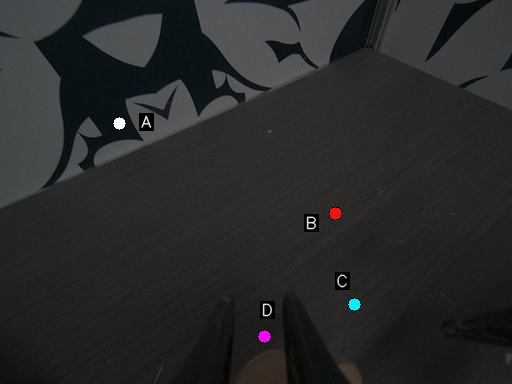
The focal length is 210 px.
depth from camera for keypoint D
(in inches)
9.0
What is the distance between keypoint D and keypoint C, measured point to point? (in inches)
4.0
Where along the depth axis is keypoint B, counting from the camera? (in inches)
11.9
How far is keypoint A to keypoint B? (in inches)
16.1
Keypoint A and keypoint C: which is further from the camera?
keypoint A
